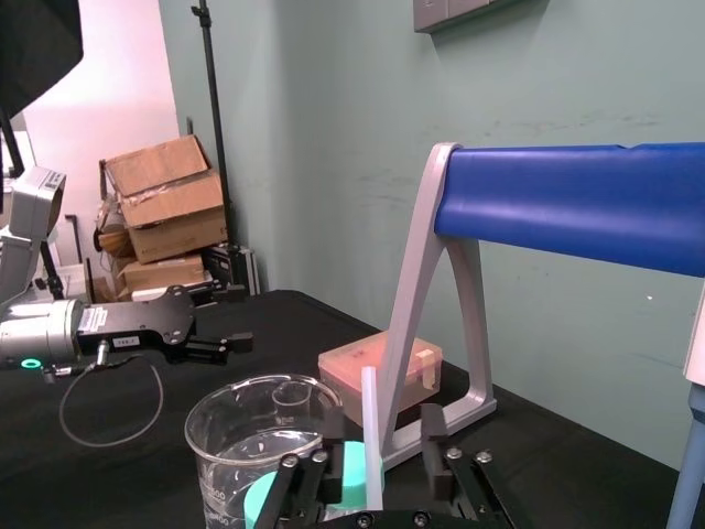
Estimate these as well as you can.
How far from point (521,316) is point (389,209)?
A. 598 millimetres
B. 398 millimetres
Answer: B. 398 millimetres
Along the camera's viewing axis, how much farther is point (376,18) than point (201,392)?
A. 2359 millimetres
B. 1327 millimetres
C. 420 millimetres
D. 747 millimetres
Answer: C. 420 millimetres
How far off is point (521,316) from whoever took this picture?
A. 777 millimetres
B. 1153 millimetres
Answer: A. 777 millimetres
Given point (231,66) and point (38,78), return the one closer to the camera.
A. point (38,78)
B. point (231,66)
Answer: A. point (38,78)
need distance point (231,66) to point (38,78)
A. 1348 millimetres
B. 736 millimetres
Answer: B. 736 millimetres
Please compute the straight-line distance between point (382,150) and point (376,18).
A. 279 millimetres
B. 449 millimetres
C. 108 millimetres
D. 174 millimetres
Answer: A. 279 millimetres
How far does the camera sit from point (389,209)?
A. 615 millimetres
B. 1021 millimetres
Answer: B. 1021 millimetres
